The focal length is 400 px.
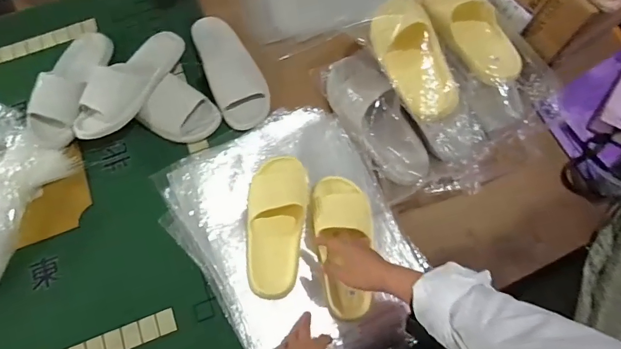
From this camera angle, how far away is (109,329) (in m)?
0.680

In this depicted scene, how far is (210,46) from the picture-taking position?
769 mm

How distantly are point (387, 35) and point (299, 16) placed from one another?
0.464 meters

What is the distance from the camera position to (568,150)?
2.491ft

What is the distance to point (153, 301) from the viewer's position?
2.304 ft

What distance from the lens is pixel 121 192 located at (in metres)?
0.752

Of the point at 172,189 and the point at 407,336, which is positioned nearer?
the point at 407,336

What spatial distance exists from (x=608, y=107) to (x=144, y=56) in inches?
34.34

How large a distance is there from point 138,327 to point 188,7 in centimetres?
67.6

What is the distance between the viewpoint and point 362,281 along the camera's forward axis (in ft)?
1.821

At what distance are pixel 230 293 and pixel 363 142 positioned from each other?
35.9 centimetres

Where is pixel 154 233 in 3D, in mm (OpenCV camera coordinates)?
(-288, 109, 734)

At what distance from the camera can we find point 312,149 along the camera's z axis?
764 mm

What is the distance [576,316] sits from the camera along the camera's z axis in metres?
0.688

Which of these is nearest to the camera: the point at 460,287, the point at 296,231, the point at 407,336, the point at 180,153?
the point at 460,287

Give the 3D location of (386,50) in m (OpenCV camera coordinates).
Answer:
(0.131, -0.213, 0.679)

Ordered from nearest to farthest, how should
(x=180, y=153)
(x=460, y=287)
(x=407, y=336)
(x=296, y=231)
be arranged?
(x=460, y=287) < (x=407, y=336) < (x=296, y=231) < (x=180, y=153)

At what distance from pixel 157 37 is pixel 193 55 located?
7.4 cm

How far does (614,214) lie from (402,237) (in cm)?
38.0

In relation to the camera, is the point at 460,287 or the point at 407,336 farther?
the point at 407,336

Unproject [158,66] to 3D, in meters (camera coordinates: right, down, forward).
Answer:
(-0.290, -0.206, 0.759)

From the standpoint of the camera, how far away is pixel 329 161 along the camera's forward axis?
760 mm

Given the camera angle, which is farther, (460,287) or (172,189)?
(172,189)
